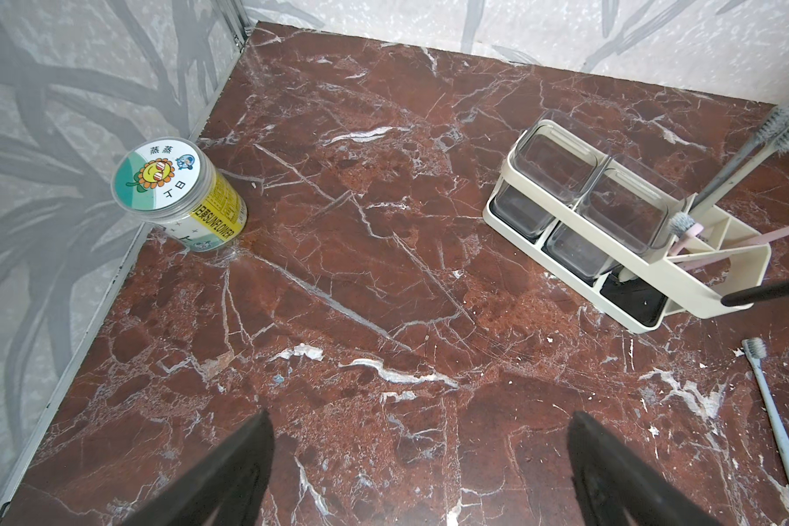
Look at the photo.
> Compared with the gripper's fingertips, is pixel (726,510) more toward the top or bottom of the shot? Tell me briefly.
Pixel (726,510) is nearer the bottom of the shot than the gripper's fingertips.
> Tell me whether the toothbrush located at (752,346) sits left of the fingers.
No
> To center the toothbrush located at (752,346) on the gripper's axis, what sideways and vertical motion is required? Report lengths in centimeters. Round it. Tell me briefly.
Shift 37 centimeters right and 14 centimeters down.
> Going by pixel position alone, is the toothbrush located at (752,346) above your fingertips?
Yes.
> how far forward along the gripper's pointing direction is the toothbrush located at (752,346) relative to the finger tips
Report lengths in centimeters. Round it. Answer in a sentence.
The approach-axis offset between the TCP and the toothbrush located at (752,346) is 19 centimeters.
